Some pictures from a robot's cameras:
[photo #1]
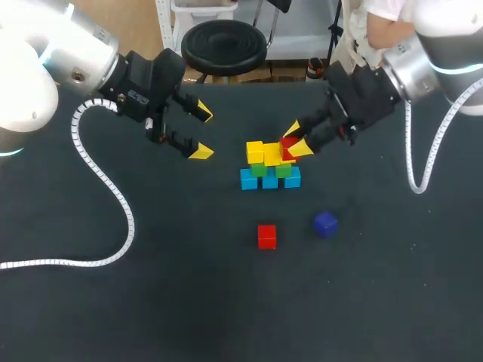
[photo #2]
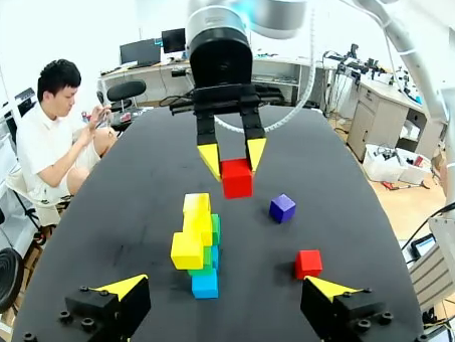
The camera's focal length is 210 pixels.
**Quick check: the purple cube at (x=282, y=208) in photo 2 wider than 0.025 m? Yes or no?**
Yes.

